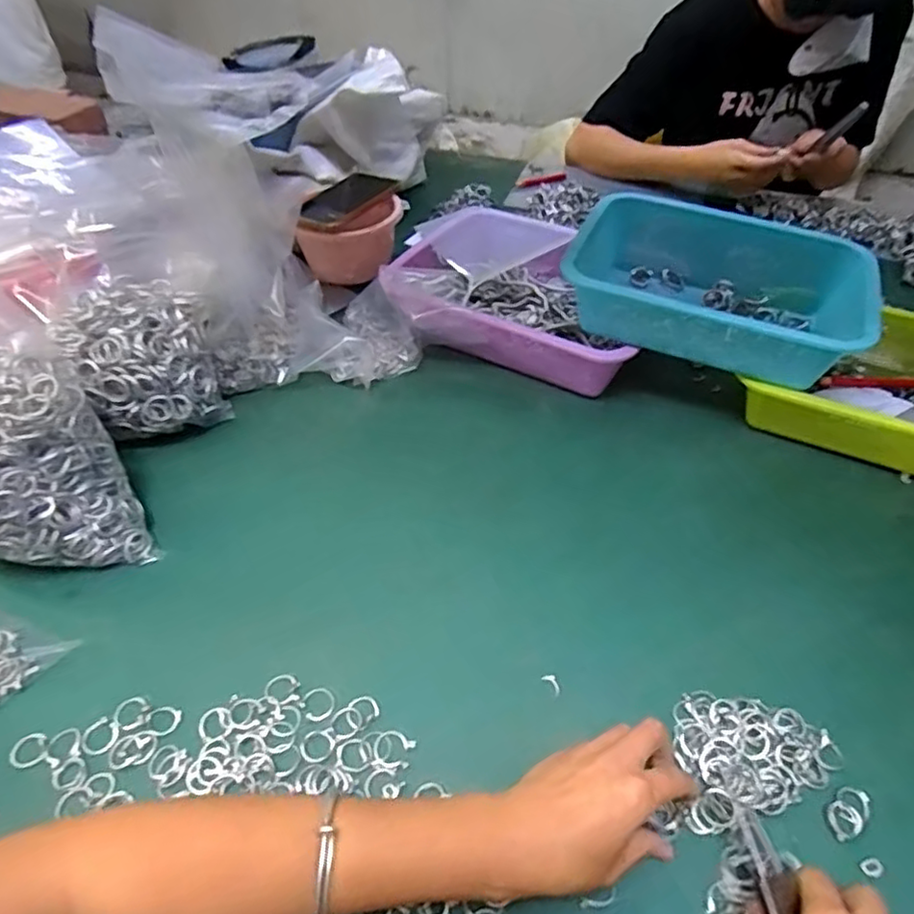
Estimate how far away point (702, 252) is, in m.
0.575
